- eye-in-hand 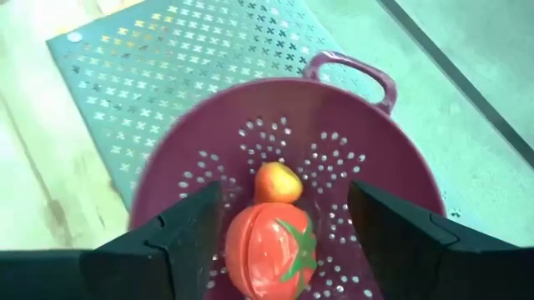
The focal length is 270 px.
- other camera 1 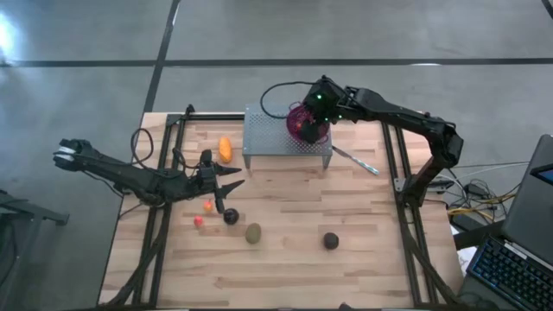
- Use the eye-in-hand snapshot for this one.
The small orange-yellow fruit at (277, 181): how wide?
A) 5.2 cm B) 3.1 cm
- B)
